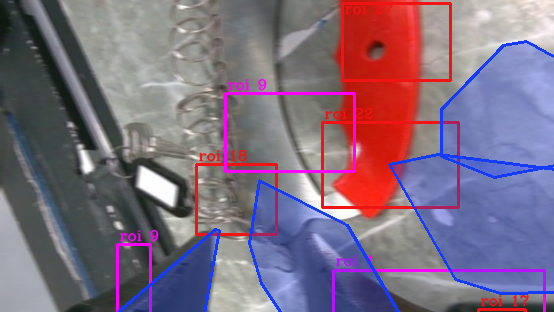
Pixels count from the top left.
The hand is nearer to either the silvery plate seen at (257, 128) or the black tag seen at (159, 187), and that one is the silvery plate.
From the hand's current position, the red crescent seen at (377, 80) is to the right.
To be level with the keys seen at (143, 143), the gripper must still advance 73mm.
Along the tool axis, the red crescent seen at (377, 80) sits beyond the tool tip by 33mm.
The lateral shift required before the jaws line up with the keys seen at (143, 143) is 66mm to the left.
